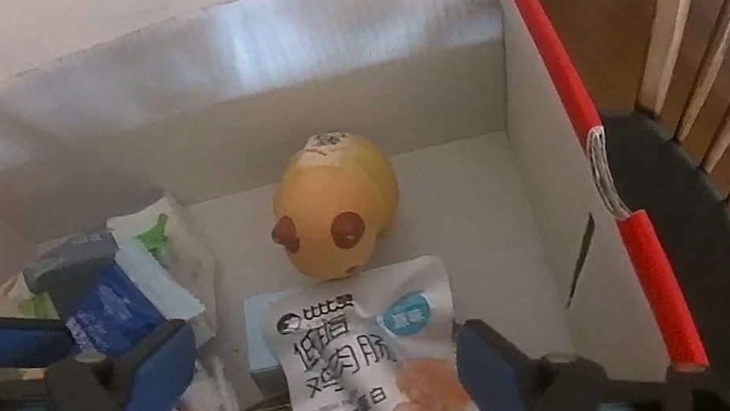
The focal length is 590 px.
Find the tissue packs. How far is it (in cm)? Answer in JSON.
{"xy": [128, 286], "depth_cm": 20.9}
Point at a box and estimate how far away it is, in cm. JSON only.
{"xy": [215, 64], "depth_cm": 23.5}
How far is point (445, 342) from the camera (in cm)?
19.6
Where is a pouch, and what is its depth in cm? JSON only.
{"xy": [365, 366], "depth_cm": 18.7}
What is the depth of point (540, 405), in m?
0.08
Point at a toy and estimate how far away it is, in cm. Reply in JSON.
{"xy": [338, 211], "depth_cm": 20.6}
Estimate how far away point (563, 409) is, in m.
0.08
